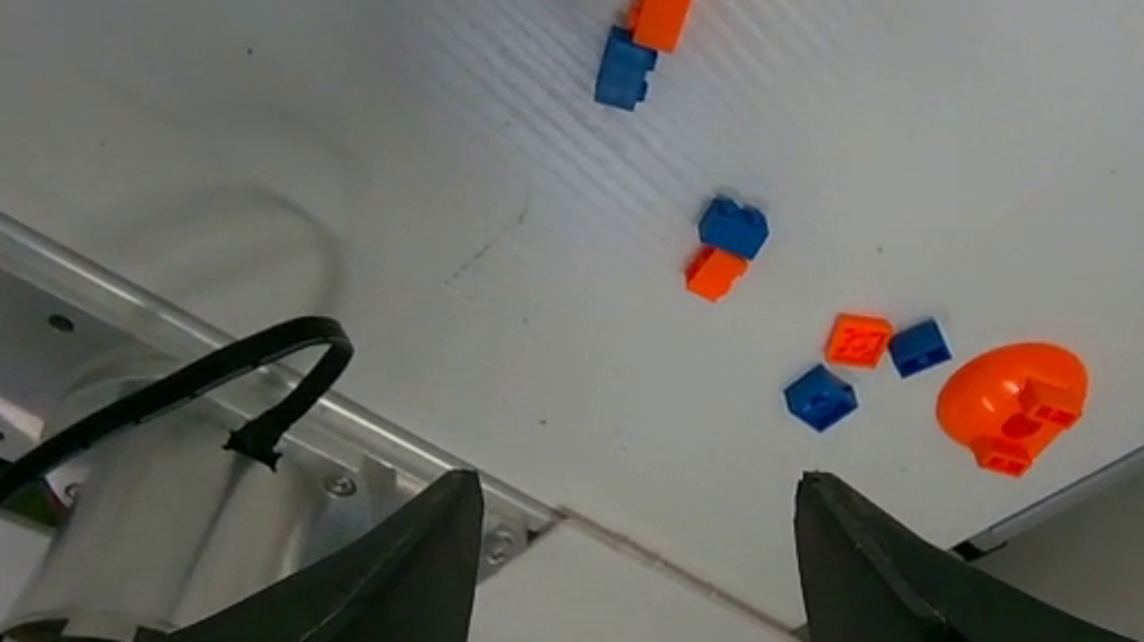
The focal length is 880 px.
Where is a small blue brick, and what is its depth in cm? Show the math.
Location: (732, 228)
Edge pixels: (703, 217), (766, 239)
Size in pixels = √((766 − 703)² + (239 − 217)²) = 67 px
Physical size ≈ 1.8 cm
Distance from the camera = focal length × physical size / size in pixels = 880 × 1.8 / 67 = 23.6 cm
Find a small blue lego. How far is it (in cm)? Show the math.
Location: (821, 397)
Edge pixels: (803, 374), (838, 421)
Size in pixels = √((838 − 803)² + (421 − 374)²) = 59 px
Physical size ≈ 1.9 cm
Distance from the camera = focal length × physical size / size in pixels = 880 × 1.9 / 59 = 28.3 cm
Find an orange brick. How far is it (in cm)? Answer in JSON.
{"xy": [663, 1], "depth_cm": 18.8}
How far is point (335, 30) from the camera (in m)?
0.196
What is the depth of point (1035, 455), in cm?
29.0
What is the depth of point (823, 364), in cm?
27.0
